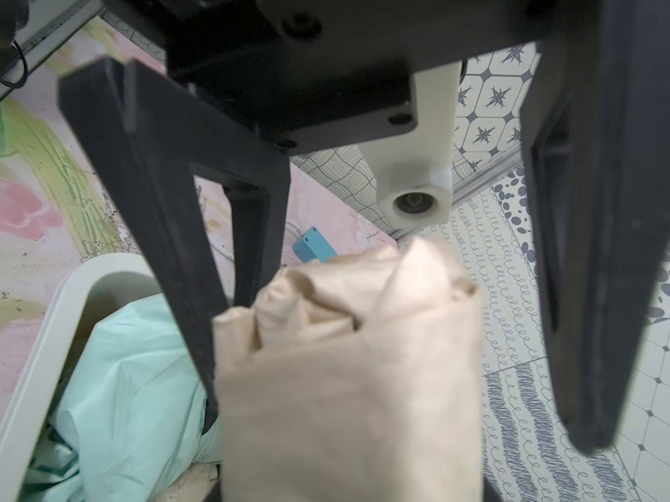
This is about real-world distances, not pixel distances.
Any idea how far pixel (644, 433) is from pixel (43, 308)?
~71 cm
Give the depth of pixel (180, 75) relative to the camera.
~8 cm
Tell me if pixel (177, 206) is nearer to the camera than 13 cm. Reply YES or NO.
YES
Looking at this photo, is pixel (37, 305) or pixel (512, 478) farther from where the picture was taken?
pixel (512, 478)
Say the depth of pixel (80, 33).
~43 cm
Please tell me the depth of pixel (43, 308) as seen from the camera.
~28 cm
